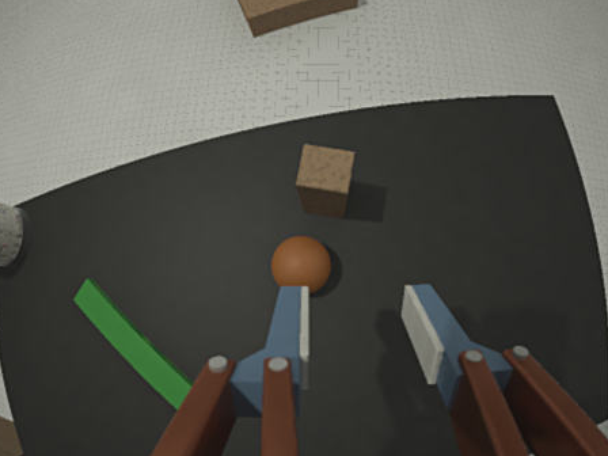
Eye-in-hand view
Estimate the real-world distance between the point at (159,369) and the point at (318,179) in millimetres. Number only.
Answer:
187
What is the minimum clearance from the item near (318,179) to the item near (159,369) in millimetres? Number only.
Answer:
155
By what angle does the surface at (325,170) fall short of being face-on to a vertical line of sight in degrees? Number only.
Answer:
0
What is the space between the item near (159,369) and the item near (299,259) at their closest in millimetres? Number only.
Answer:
104
